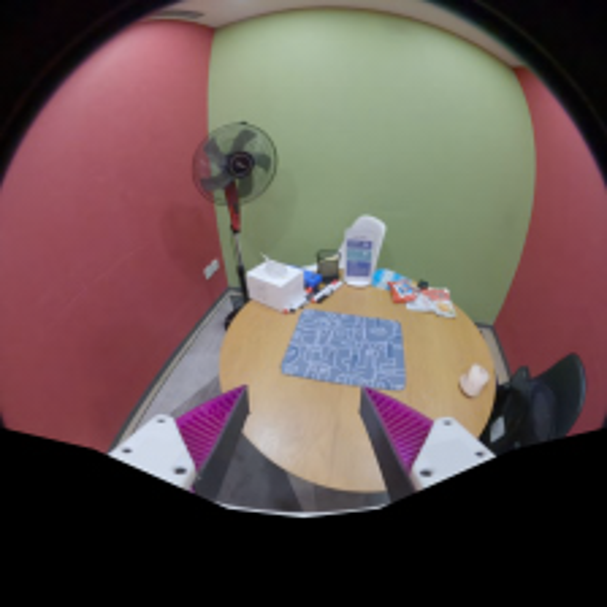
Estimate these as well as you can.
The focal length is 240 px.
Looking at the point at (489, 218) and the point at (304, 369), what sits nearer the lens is the point at (304, 369).
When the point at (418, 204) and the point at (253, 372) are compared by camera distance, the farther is the point at (418, 204).
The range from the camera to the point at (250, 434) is 411 millimeters.
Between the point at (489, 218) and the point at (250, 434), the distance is 1779 millimeters.
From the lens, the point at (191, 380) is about 1341 millimeters away.
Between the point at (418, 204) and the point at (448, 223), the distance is 249 millimeters.
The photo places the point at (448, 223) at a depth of 1296 millimeters.
